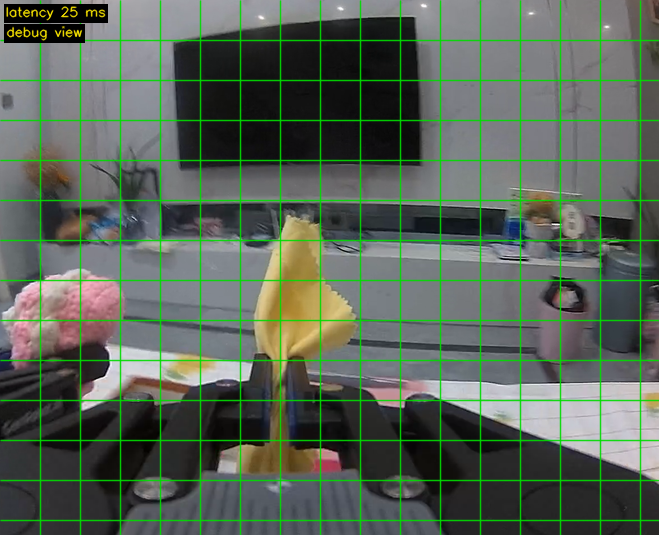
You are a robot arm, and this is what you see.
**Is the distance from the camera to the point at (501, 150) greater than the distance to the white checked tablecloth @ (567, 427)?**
yes

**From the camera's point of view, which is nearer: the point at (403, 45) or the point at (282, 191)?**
the point at (403, 45)

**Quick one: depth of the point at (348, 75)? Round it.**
approximately 1.7 m

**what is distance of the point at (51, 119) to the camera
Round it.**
approximately 2.2 m

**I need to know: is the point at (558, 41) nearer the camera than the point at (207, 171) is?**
yes

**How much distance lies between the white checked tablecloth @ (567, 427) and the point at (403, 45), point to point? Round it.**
approximately 1.6 m

